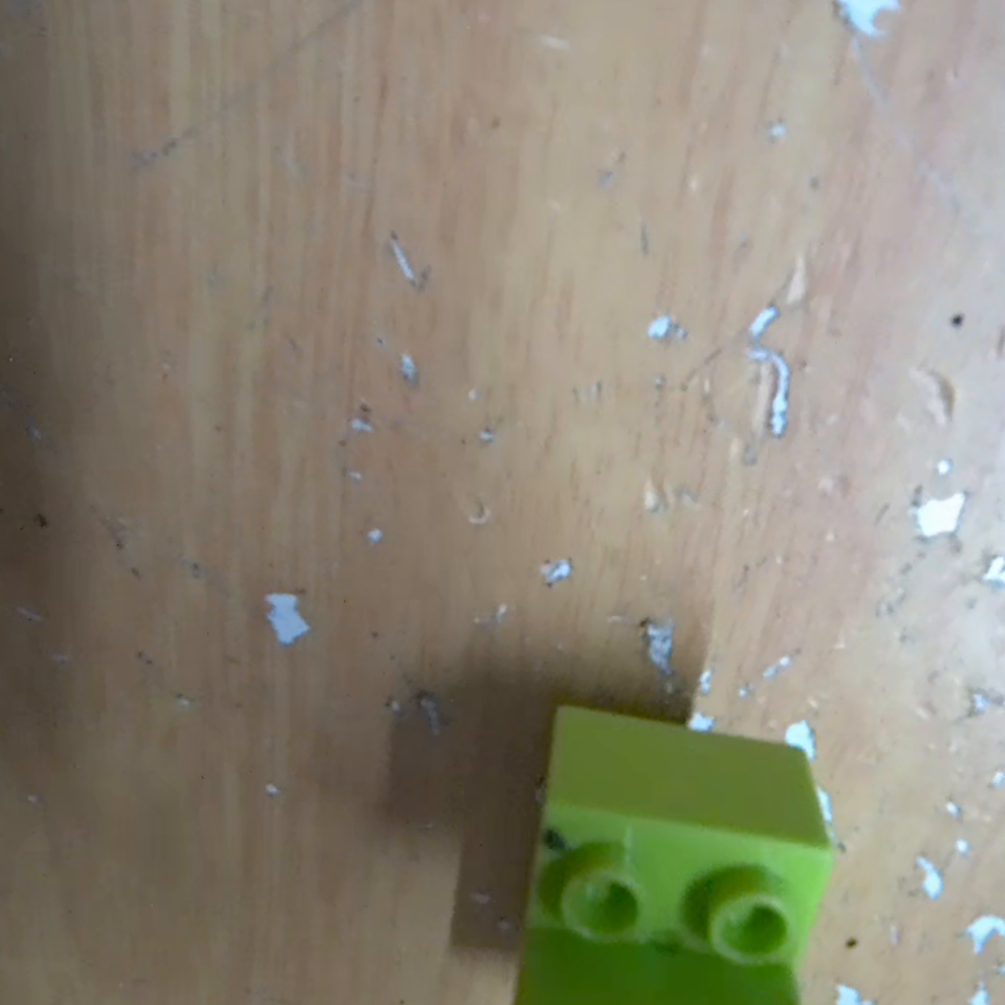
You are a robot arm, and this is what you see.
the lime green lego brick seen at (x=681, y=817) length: 3.0 centimeters
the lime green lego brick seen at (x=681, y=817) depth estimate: 9.4 centimeters
